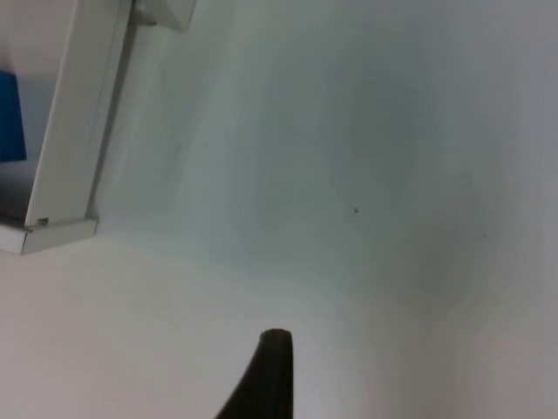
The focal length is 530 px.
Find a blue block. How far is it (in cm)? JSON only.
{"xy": [14, 128], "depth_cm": 32.3}
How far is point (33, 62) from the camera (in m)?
0.332
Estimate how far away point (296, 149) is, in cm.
31.5
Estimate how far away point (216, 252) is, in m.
0.315
